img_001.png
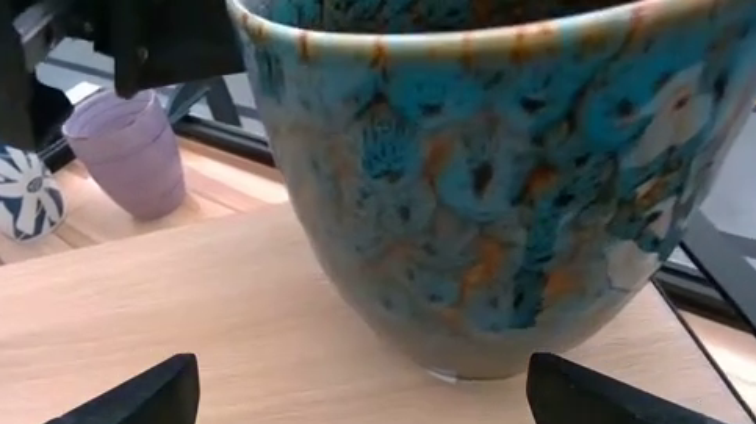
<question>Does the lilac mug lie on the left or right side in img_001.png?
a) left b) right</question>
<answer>a) left</answer>
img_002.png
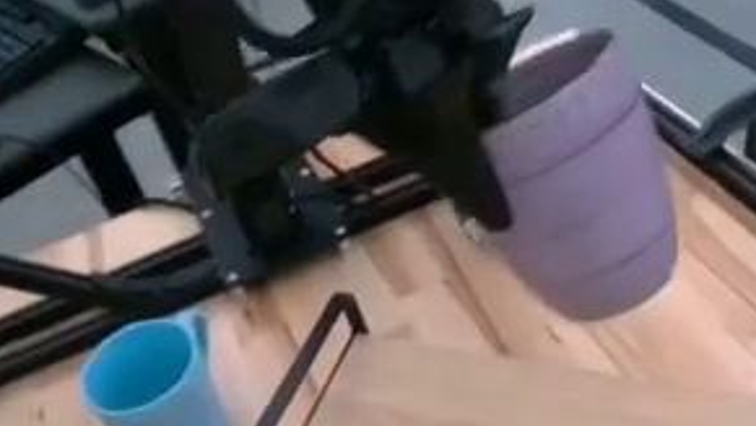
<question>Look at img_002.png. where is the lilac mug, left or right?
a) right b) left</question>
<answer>a) right</answer>
